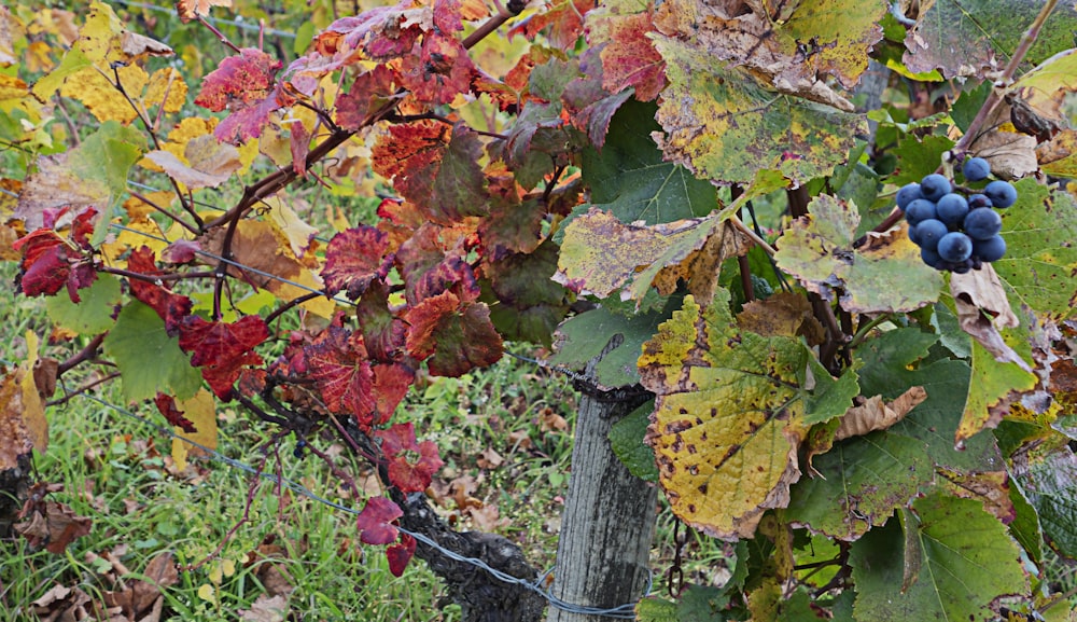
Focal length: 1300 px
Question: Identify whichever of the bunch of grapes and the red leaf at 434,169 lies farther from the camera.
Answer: red leaf

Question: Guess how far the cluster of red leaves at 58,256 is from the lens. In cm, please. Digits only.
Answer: 98

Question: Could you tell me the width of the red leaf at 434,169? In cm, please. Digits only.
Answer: 9

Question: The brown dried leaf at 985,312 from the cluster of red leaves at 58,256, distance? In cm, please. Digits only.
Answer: 68

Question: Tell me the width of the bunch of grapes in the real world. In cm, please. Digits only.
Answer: 5

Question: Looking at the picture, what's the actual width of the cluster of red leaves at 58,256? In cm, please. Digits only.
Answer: 6

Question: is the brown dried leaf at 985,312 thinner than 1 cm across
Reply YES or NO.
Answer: NO.

